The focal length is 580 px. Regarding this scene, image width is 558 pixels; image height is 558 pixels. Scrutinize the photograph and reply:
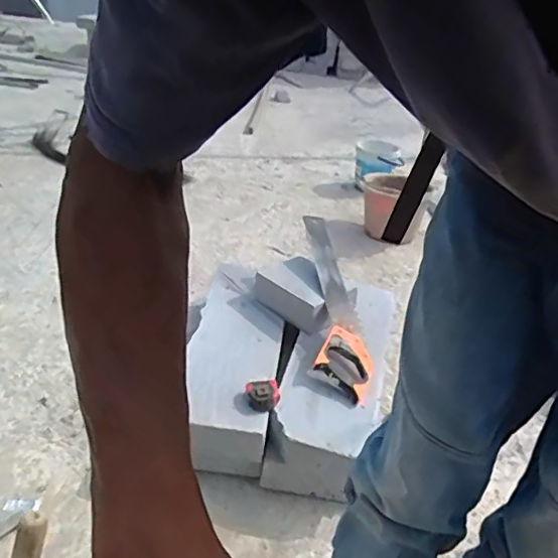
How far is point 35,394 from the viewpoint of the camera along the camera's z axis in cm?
128.8

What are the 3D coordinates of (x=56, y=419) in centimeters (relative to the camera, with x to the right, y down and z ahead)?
(-47.2, 29.8, 123.0)

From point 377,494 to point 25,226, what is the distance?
1.78 meters

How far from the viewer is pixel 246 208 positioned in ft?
7.62

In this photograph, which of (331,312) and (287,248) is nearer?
(331,312)

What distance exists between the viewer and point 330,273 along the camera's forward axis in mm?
1374

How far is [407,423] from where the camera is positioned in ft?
1.81

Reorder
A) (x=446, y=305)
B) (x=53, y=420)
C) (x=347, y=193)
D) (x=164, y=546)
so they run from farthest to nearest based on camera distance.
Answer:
(x=347, y=193), (x=53, y=420), (x=446, y=305), (x=164, y=546)

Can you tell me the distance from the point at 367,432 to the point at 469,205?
0.67 m

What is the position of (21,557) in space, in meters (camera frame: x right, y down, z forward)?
(-0.305, 0.331, 0.687)

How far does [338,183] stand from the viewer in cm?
270.7

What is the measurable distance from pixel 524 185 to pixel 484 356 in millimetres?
249

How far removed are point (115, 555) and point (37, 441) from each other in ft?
3.35

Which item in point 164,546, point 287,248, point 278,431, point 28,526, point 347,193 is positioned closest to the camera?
point 164,546

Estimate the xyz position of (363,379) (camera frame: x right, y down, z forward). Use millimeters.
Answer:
(170, 202, 1168)

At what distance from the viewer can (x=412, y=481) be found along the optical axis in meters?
0.54

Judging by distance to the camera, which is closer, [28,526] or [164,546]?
[164,546]

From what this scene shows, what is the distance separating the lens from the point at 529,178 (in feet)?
1.00

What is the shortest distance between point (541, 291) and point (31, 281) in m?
1.52

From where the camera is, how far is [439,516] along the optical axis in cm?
54.6

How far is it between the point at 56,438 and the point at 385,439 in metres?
0.82

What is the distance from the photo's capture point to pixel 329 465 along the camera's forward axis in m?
1.03

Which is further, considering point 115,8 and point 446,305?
point 446,305
